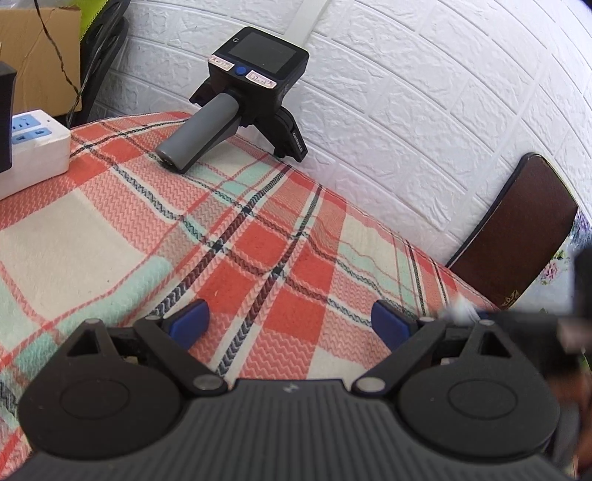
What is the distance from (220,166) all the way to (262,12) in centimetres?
25.5

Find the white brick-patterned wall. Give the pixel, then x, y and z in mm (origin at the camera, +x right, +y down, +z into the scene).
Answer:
[426,111], at (189, -174, 315)

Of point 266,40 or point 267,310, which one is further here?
point 266,40

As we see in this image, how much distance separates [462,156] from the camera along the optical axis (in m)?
0.33

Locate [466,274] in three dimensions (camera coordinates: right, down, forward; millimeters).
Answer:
(293, 58, 383)

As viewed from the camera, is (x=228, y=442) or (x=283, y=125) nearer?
(x=228, y=442)

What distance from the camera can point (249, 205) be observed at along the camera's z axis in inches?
8.92

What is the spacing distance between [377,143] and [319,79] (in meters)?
0.12

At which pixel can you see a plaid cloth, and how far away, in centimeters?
(259, 237), 20.2 centimeters

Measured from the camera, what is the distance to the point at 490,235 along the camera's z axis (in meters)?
0.35

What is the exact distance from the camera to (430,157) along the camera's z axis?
342 mm

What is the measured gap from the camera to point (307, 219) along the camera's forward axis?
249mm

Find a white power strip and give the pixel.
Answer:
[33,148]

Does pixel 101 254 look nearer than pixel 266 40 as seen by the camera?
Yes

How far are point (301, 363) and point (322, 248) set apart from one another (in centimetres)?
10.9

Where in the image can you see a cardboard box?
[41, 56]

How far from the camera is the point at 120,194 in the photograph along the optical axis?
6.54 inches

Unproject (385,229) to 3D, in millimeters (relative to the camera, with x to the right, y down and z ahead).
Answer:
(132, -13, 359)

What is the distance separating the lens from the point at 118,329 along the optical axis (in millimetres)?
83

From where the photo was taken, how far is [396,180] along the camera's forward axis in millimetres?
369

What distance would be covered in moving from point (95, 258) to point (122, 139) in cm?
14.6
